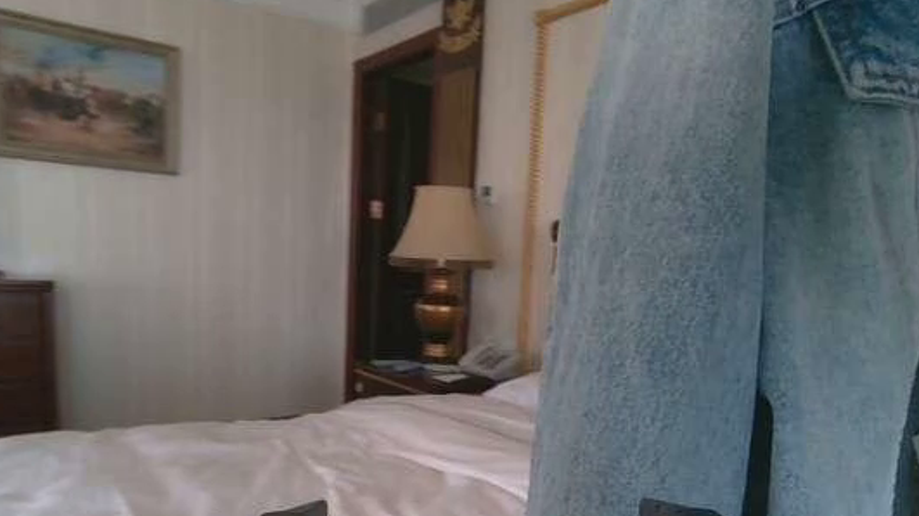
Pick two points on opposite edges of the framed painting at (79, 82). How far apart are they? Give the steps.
Real size ≈ 59.7 cm
Edges: (71, 163), (85, 27)
Apparent size = sqrt((85 - 71)^2 + (163 - 27)^2) = 137 px
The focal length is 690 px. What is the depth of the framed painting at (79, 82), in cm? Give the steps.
Depth = focal length * real size / apparent size = 690 * 59.7 / 137 = 300.7 cm
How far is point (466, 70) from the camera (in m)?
2.915
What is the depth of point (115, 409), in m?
3.314
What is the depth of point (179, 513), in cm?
109.3
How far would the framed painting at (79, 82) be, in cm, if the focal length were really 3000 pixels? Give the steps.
Depth = focal length * real size / apparent size = 3000 * 59.7 / 137 = 1307.3 cm
